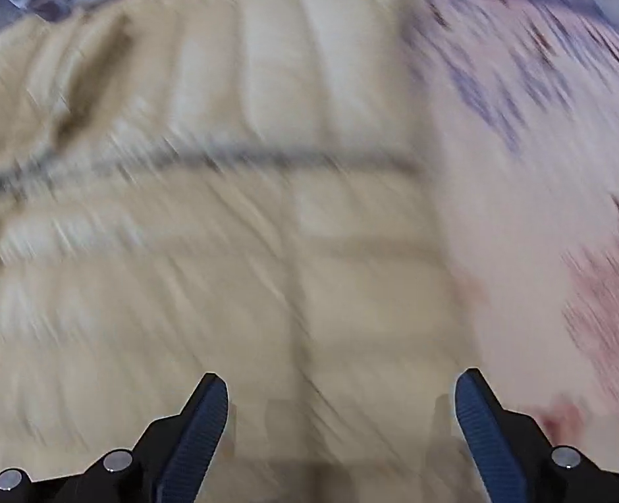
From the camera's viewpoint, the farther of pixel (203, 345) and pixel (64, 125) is pixel (64, 125).
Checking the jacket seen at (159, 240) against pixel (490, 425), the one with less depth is pixel (490, 425).
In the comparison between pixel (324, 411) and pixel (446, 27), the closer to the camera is pixel (324, 411).
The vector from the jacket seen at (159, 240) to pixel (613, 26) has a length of 0.468 m.
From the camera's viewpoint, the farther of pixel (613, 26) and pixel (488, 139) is pixel (613, 26).
